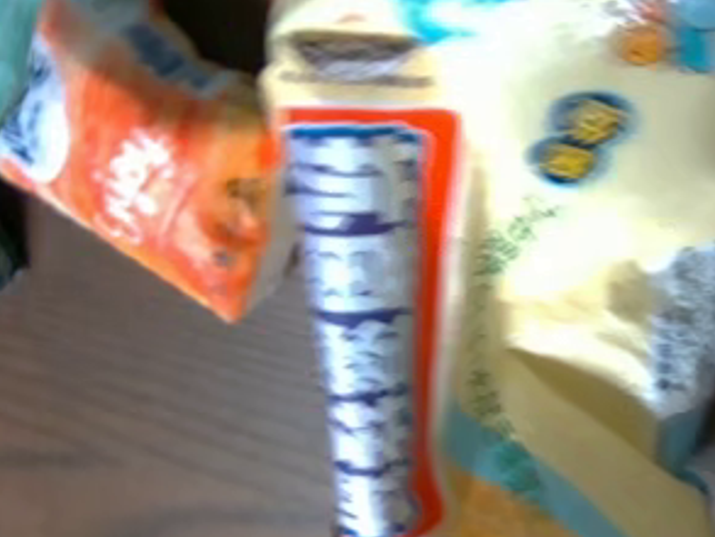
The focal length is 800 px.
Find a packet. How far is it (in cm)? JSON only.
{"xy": [132, 140], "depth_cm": 16.8}
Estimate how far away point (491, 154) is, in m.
0.130
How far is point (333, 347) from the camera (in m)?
0.133
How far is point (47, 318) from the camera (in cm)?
25.1
